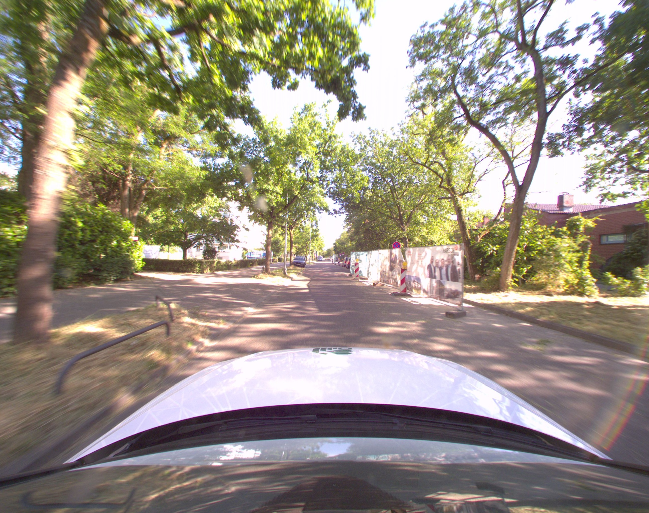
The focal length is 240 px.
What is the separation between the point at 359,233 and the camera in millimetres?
33080

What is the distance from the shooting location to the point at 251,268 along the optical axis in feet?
85.8

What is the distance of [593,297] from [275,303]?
465 inches

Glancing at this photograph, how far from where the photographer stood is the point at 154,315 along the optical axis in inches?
201

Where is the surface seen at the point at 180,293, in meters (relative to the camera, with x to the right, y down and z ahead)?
(-5.33, 1.34, 8.69)

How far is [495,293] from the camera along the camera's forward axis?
9.49 meters

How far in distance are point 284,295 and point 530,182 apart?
1017 centimetres

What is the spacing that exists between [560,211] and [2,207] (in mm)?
36016

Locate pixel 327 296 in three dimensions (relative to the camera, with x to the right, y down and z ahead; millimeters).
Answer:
(-51, 1587, 9399)

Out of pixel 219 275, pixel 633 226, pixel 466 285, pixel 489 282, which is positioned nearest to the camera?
pixel 489 282

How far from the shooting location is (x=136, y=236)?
1156 cm

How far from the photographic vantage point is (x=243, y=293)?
9.47m

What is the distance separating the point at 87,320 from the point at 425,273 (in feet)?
28.8

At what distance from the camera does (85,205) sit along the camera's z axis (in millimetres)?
9647

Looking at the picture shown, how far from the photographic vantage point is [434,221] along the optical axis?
76.1 feet

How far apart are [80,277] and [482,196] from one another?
83.4 feet

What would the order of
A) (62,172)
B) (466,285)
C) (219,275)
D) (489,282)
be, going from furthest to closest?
1. (219,275)
2. (466,285)
3. (489,282)
4. (62,172)

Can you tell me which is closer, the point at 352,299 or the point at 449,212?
the point at 352,299

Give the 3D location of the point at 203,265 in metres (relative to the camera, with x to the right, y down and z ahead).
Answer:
(-8.93, 0.76, 17.22)

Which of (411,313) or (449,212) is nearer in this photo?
(411,313)

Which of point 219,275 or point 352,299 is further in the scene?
point 219,275

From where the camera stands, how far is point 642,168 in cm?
1155

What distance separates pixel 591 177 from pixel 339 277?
1496cm
